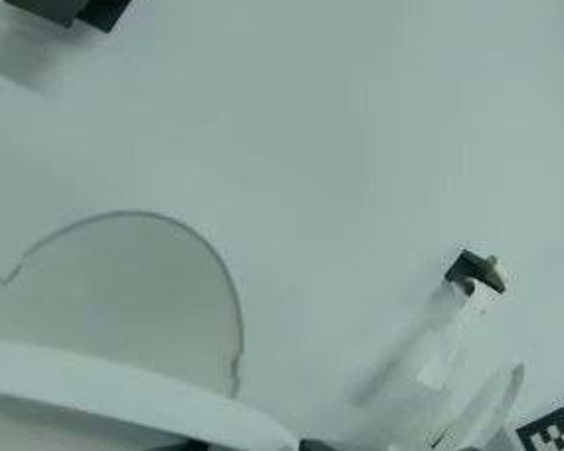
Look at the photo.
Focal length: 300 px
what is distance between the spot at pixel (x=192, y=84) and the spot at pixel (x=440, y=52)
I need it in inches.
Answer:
They're about 21.0 in apart.
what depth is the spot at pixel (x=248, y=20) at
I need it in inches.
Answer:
About 19.8 in.
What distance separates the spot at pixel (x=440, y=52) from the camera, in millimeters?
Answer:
Maybe 624 mm.
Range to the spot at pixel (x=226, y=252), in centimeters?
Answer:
Approximately 59.5 cm.
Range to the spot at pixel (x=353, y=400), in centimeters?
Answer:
Maybe 84.1 cm.
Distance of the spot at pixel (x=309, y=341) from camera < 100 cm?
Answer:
yep
